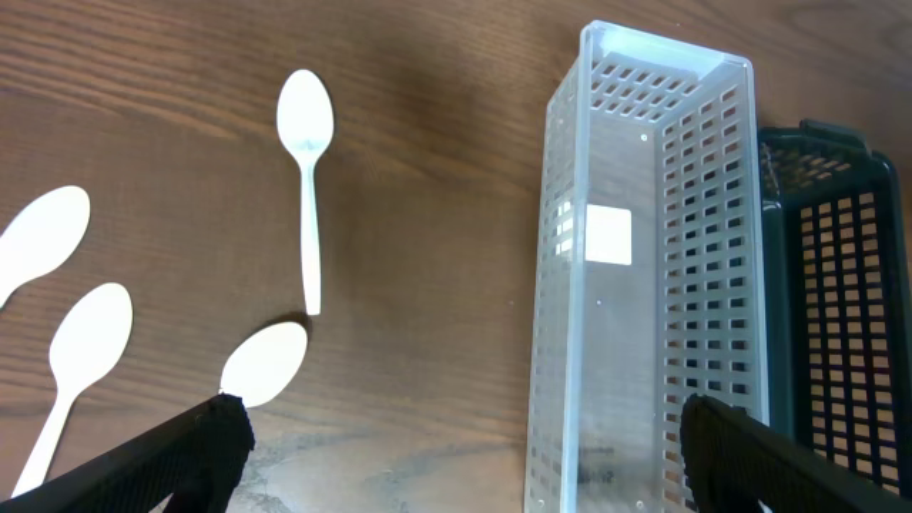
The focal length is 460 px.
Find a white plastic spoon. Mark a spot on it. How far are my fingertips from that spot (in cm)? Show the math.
Where the fingertips would meet: pixel (455, 420), depth ≈ 9.5 cm
White plastic spoon: pixel (43, 235), depth ≈ 28.1 cm
Forward = object depth - fingertip depth = 28.1 - 9.5 = 18.6 cm
Right of the fingertips ≈ -25.5 cm
Down from the fingertips ≈ -4.7 cm
Distance = sqrt(forward^2 + right^2 + down^2) = sqrt(18.6^2 + (-25.5)^2 + (-4.7)^2) = 31.9 cm
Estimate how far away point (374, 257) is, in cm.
32.6
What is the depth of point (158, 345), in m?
0.286
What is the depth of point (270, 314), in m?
0.304
